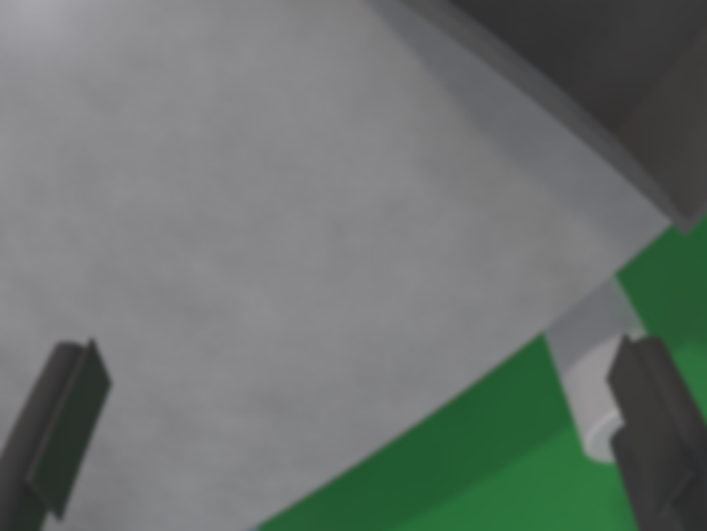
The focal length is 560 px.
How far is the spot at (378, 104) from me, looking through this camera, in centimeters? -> About 26.1 cm
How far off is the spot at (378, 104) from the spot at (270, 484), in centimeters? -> About 35.1 cm
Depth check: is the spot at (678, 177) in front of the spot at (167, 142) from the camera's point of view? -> Yes
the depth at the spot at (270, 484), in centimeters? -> About 46.6 cm
